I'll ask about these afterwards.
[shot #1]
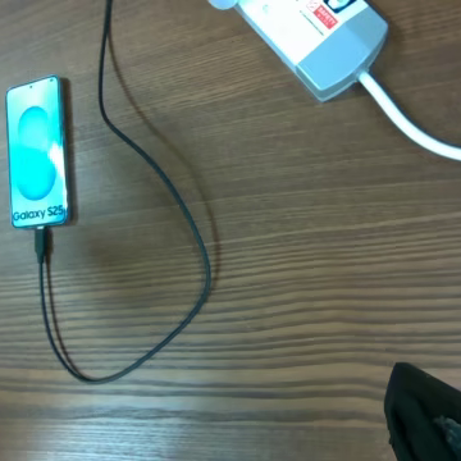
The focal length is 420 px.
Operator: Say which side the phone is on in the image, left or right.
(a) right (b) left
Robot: b
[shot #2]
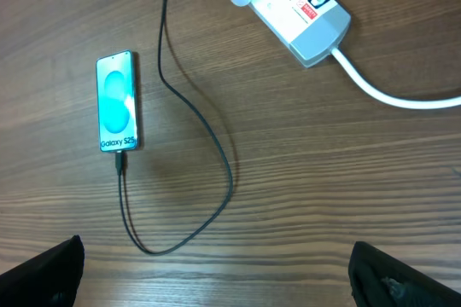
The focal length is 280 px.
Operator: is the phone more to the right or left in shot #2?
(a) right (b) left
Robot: b
